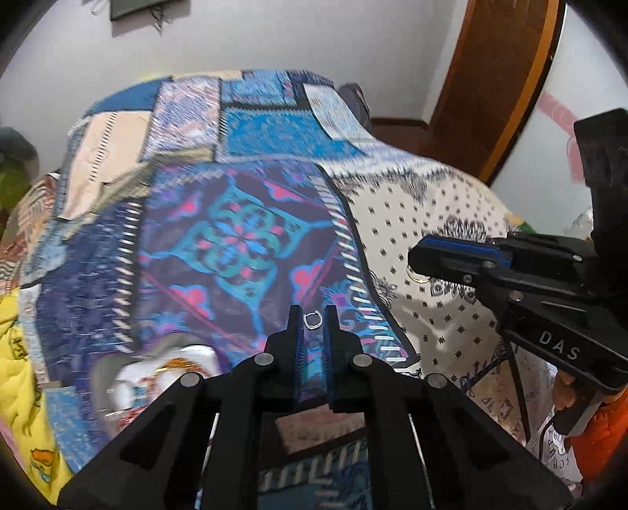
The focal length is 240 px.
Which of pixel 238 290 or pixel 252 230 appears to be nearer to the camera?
pixel 238 290

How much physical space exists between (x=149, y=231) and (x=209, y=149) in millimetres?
189

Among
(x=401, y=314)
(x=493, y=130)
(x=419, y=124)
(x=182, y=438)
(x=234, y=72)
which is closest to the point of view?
(x=182, y=438)

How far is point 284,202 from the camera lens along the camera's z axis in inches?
8.67

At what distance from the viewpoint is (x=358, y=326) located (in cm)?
18.3

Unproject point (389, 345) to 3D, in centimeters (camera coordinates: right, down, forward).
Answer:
(5.8, 7.2, 17.1)

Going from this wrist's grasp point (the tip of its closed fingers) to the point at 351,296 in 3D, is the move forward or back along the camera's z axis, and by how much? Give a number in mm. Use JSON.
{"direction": "forward", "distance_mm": 70}

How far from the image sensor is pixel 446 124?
62.46 inches

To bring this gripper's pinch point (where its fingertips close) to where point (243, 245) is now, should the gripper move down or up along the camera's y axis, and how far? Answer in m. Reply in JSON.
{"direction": "up", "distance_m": 0.041}

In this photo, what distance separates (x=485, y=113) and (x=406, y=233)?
179.1 cm

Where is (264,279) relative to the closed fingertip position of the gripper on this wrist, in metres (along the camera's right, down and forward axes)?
(-0.039, -0.014, 0.054)

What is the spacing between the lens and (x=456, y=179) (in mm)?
286

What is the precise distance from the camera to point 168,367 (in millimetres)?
116

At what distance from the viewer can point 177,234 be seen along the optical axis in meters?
0.185

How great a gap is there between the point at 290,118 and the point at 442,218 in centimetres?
41.6

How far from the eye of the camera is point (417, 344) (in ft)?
0.560

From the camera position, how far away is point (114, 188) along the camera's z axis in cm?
28.3

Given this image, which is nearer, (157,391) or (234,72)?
(157,391)

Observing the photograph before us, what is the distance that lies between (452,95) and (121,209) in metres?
2.169

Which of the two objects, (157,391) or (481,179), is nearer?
(157,391)

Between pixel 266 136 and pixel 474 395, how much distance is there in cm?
51.3

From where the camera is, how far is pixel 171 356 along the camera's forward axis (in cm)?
12.0

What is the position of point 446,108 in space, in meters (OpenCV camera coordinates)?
(1.088, -1.195, 1.520)

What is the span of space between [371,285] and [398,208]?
10.0cm

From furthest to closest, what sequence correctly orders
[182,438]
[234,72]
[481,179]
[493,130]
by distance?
[493,130], [481,179], [234,72], [182,438]

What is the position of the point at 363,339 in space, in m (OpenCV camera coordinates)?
(0.037, 0.067, 0.176)

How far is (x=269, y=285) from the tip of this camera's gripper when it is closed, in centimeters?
6.5
